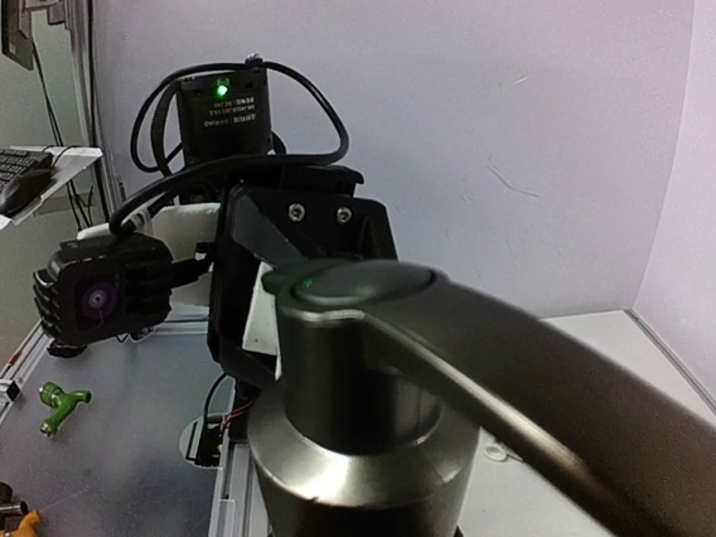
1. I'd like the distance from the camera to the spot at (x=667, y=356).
around 0.707 metres
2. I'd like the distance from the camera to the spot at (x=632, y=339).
around 0.750 metres
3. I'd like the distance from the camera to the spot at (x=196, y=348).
around 0.730 metres
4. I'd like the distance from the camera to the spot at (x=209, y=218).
around 0.189 metres
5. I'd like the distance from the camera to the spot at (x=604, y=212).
around 0.753 metres
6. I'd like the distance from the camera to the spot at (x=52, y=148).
around 0.615 metres
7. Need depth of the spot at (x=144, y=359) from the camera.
around 0.699 metres
